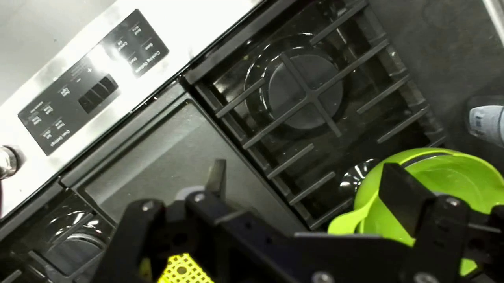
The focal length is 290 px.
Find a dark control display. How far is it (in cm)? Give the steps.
Pixel: (79, 94)
Endpoints: (31, 135), (153, 30)
Apparent size = √((153 − 31)² + (135 − 30)²) = 161 px
Physical size ≈ 23.5 cm
Distance from the camera = focal length × physical size / apparent size = 290 × 23.5 / 161 = 42.3 cm
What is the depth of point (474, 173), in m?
0.363
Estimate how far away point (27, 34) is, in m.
0.409
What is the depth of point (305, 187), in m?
0.469
